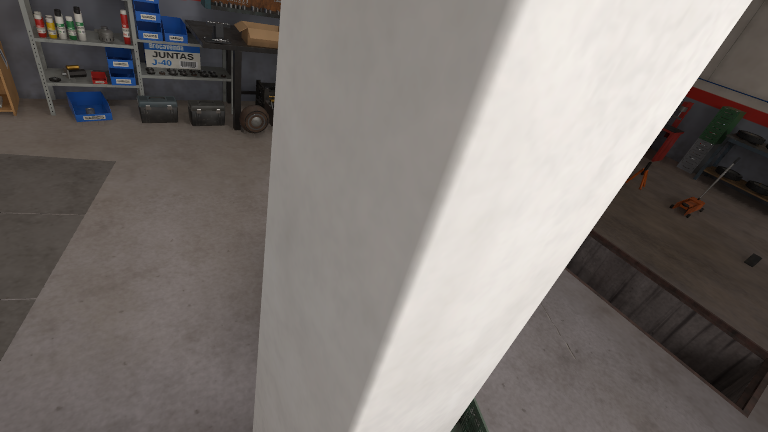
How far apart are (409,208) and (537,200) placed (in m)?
0.175

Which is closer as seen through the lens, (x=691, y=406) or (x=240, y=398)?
(x=240, y=398)

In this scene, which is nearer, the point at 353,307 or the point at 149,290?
the point at 353,307

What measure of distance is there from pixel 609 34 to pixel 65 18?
16.525 ft

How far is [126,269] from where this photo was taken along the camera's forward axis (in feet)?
8.097

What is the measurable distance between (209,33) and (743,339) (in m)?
6.028

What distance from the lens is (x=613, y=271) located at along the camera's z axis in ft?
13.908

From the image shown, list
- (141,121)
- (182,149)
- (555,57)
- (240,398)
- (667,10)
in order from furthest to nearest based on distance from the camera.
1. (141,121)
2. (182,149)
3. (240,398)
4. (667,10)
5. (555,57)

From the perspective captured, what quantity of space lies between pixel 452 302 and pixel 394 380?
0.163 metres

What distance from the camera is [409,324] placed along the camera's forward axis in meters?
0.470

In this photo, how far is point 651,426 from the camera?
7.980 feet

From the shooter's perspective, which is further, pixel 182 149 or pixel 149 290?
pixel 182 149

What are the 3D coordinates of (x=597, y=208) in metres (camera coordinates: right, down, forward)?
(0.339, -0.012, 0.594)

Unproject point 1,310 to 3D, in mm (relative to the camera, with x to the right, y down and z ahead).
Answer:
(-2108, 521, 2060)

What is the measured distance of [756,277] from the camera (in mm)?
4420

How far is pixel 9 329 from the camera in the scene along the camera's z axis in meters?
1.990

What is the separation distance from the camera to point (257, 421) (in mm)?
1242

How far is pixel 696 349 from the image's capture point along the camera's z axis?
3.707m

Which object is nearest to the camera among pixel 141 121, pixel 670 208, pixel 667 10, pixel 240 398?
pixel 667 10

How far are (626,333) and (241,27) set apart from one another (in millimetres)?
4636

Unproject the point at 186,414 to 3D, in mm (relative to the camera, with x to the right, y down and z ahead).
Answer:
(-984, 989, 1862)

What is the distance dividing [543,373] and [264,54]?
186.67 inches

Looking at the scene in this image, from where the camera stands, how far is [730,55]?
6782mm
